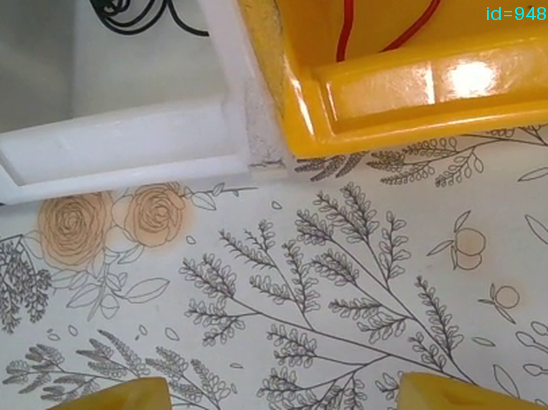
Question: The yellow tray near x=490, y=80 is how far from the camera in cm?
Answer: That's 13.9 cm.

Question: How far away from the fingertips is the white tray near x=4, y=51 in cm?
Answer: 17.9 cm in a straight line.

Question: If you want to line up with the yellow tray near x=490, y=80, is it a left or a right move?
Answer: Pretty sure it's right.

